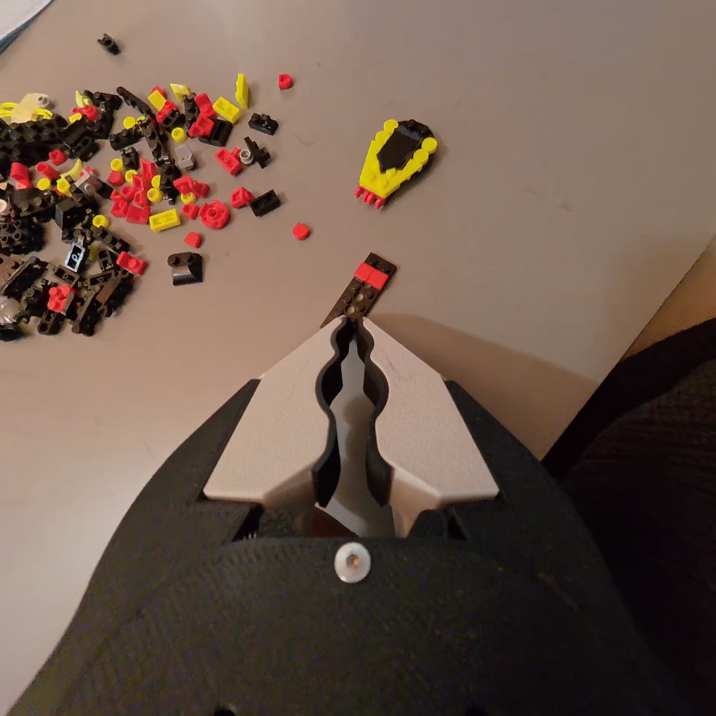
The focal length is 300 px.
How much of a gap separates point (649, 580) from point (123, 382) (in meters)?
0.231

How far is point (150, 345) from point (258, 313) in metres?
0.063

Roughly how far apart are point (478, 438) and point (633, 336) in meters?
0.121

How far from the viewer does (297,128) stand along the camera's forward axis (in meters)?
0.179

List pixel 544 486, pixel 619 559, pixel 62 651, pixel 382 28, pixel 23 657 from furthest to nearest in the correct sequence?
pixel 382 28, pixel 23 657, pixel 619 559, pixel 544 486, pixel 62 651

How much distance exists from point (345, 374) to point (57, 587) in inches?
6.85

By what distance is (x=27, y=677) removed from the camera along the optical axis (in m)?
0.140

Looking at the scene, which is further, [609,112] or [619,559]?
[609,112]

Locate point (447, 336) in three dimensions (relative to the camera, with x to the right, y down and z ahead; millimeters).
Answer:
(45, -11, 150)

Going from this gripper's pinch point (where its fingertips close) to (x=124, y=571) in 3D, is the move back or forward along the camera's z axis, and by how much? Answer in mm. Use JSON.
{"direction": "back", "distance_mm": 100}

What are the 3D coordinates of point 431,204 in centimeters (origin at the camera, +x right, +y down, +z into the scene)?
(4.0, -8.3, 16.3)

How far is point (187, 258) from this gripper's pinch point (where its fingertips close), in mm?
101

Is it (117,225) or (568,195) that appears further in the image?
(117,225)

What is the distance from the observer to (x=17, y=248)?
17.7 centimetres

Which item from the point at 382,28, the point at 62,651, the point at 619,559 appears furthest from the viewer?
the point at 382,28

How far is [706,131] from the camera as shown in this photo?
0.505 ft

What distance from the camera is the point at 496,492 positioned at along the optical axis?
65 mm

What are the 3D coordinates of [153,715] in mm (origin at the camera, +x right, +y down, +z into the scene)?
(-25, 43, 36)

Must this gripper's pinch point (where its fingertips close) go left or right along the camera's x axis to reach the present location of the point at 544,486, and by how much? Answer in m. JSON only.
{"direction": "right", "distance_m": 0.041}

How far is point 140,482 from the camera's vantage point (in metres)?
0.152

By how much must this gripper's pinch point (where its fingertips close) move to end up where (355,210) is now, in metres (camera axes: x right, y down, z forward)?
(-0.001, -0.067, 0.014)

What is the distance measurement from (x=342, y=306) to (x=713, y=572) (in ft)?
0.496

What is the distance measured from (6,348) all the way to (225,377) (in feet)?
0.436

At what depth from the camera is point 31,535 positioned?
0.152 metres

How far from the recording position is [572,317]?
0.146 metres

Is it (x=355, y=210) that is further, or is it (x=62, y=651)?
(x=355, y=210)

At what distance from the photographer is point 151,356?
16.3 centimetres
